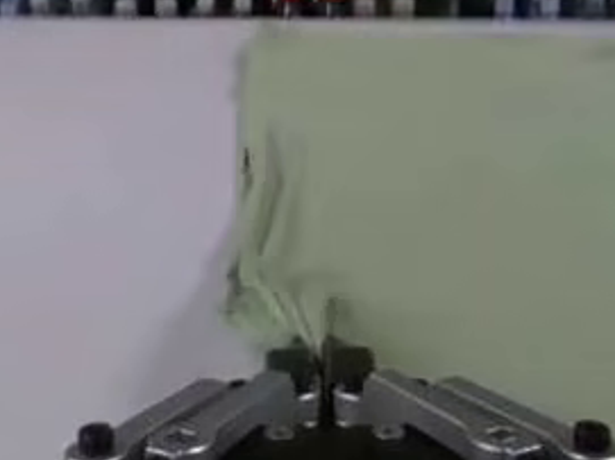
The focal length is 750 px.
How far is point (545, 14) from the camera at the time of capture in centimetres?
133.6

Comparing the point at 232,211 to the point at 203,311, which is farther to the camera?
the point at 232,211

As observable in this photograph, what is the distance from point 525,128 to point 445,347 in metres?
0.210

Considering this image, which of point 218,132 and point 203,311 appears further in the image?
point 218,132

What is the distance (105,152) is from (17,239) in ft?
0.297

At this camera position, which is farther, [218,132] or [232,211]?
[218,132]

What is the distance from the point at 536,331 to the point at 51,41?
0.438 meters

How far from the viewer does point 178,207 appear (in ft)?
1.317

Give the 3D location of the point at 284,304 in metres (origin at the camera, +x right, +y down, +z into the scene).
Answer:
(-0.011, 0.033, 0.339)

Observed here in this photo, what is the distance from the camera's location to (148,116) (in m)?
0.484

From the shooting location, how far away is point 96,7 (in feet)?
4.276

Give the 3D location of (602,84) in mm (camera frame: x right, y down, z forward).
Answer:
(209, -103, 529)

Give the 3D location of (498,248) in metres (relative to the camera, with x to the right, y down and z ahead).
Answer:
(0.095, 0.009, 0.380)

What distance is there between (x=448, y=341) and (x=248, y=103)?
0.766 ft

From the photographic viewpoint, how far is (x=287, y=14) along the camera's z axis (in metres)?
1.321

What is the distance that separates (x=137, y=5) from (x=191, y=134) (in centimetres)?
97.4

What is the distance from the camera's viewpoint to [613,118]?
48.9cm

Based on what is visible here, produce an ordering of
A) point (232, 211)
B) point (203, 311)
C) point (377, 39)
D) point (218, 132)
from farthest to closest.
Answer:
point (377, 39), point (218, 132), point (232, 211), point (203, 311)

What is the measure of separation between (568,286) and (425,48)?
28.3 centimetres

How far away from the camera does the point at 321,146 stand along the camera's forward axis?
45.6 cm

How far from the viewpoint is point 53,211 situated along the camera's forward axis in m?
0.397

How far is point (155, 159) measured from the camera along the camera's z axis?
440mm

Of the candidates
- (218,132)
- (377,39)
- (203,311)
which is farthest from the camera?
(377,39)
